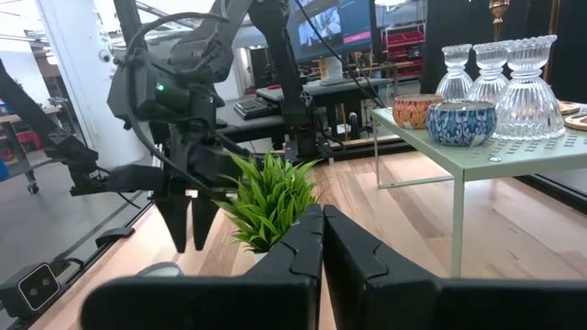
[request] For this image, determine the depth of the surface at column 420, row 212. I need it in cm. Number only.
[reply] 47.6
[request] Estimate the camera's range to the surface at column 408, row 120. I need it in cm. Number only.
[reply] 38.0
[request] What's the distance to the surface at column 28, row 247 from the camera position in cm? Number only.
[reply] 185.2
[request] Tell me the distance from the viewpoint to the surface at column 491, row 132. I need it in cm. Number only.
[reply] 27.8
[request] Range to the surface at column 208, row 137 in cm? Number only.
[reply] 38.0
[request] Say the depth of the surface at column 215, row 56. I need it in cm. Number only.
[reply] 38.7
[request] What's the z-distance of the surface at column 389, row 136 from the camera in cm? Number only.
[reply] 87.8
